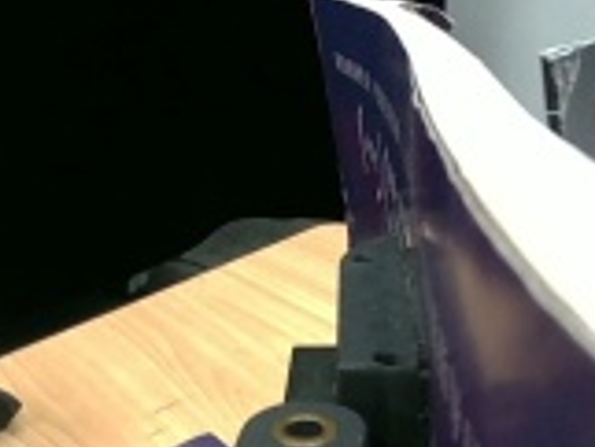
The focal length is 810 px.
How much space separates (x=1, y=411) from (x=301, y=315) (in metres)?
0.224

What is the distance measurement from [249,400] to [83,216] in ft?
4.025

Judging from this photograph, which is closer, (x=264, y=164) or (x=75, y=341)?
(x=75, y=341)

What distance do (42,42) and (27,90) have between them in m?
0.091

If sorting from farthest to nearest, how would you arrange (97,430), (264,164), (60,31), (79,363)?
(264,164) → (60,31) → (79,363) → (97,430)

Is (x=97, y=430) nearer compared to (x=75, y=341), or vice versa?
(x=97, y=430)

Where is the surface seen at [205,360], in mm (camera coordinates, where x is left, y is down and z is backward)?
(66, 100, -591)

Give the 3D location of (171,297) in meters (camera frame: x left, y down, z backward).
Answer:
(0.103, 0.063, -0.685)

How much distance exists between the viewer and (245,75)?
179.1cm

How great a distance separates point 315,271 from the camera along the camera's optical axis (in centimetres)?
70.3

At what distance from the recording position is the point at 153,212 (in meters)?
1.799

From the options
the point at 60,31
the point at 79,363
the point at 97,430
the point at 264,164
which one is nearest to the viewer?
the point at 97,430

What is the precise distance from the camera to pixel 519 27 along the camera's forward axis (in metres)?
1.746

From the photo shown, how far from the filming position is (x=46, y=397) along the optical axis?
22.33 inches

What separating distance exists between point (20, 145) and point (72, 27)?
239 mm

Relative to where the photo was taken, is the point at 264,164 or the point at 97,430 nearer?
the point at 97,430

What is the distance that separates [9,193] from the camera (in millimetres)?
1566

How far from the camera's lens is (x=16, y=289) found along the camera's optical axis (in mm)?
1649

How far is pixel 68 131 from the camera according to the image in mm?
1598

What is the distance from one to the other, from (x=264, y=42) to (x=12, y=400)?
4.428 feet

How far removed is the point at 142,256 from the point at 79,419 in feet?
4.299

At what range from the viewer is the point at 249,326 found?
62.5 centimetres

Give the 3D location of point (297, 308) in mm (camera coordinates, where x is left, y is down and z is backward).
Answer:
(-2, 69, -646)
